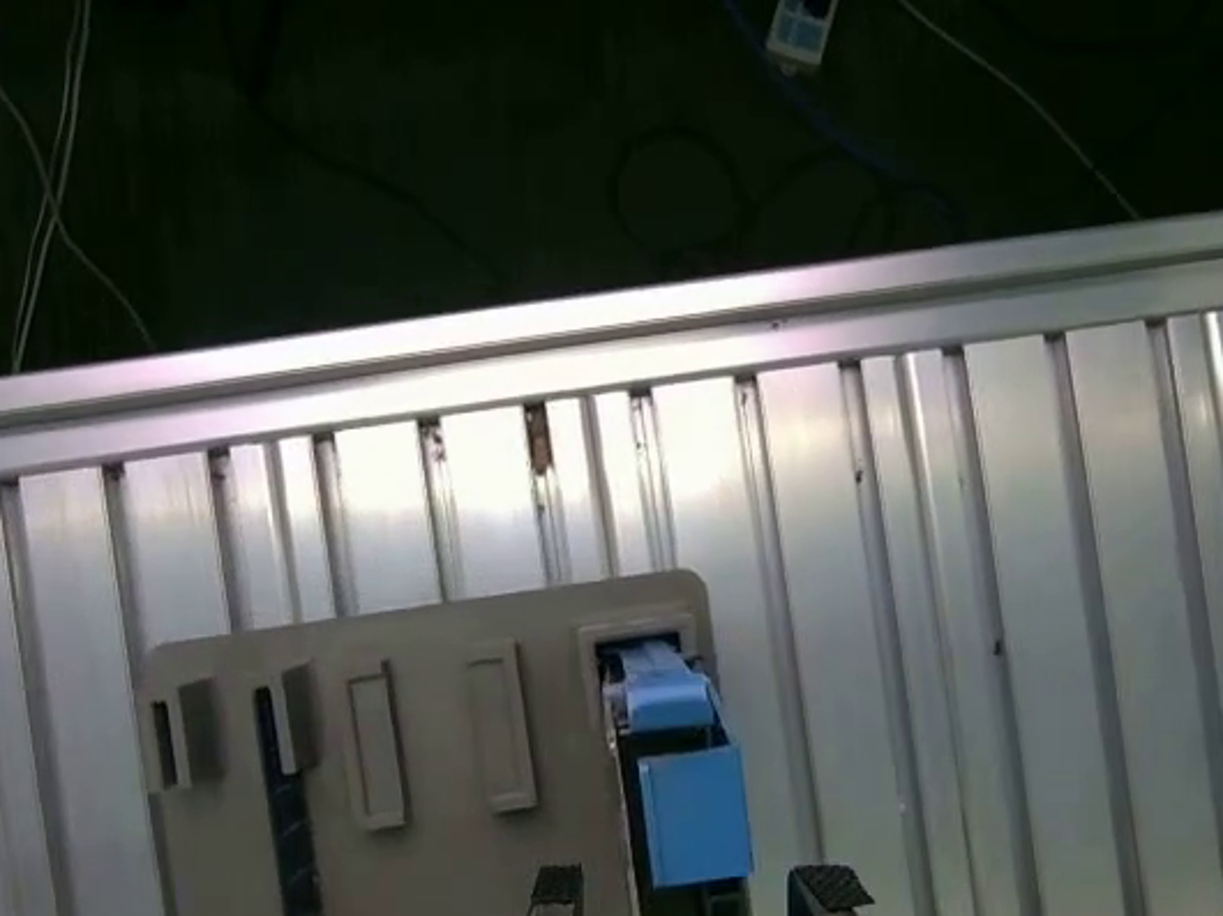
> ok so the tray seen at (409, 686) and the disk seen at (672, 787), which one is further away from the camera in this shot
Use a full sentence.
Looking at the tray seen at (409, 686) and the disk seen at (672, 787), the one further back is the tray.
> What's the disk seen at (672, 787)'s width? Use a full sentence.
The real-world width of the disk seen at (672, 787) is close to 2.0 centimetres.
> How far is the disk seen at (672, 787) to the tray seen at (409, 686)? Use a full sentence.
The distance separating the disk seen at (672, 787) and the tray seen at (409, 686) is roughly 17.3 centimetres.
